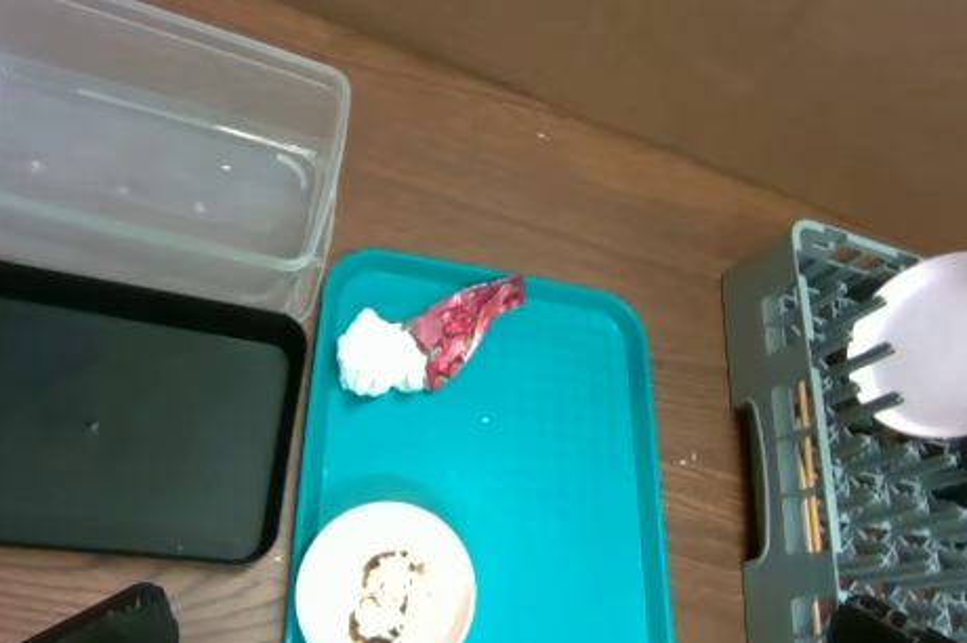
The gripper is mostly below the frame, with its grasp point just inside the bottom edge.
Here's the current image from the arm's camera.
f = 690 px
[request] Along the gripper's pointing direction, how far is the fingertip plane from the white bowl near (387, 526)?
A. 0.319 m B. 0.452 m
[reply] A.
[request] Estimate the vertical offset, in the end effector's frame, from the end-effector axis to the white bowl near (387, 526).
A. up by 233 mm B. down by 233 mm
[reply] B.
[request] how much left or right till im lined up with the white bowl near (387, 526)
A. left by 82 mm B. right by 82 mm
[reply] A.
